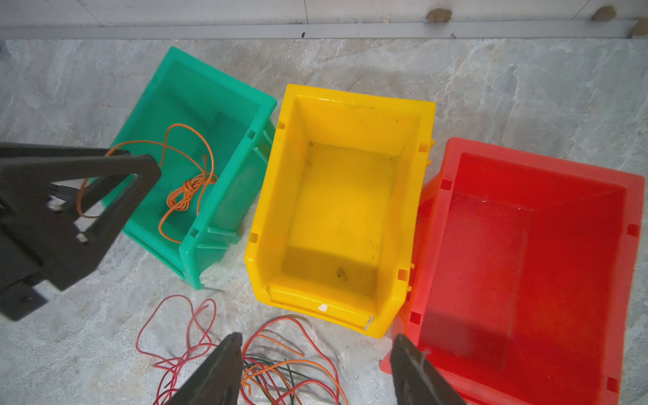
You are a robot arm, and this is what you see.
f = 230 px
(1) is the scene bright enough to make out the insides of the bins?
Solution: yeah, the light is good enough to see clearly into all of them.
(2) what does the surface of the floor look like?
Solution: it's grey with a mottled, stone-like pattern.
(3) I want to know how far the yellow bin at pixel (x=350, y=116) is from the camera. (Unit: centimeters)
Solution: 19.8 cm
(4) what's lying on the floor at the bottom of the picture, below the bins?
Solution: it's a loose tangle of thin cables in a few colours.
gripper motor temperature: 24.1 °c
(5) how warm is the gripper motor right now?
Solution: the gripper motor is at 24.1 °c.
